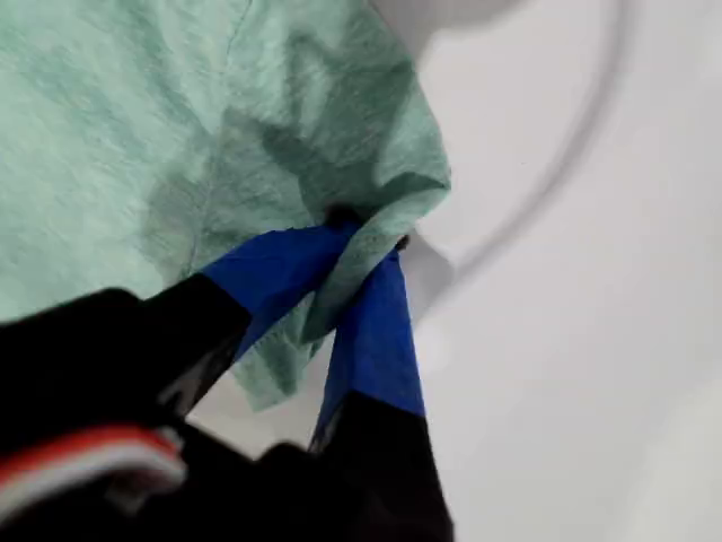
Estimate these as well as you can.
camera-to-surface at column 466, row 267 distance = 17.0 cm
distance camera to the surface at column 609, row 300 = 16.7 cm
depth difference (the surface at column 548, row 491 farther than the surface at column 676, row 269) = 4.8 cm
camera range to the surface at column 622, row 507 = 20.4 cm
dist the surface at column 622, row 507 to the surface at column 604, row 172 = 12.9 cm
camera range to the surface at column 291, row 208 = 15.5 cm
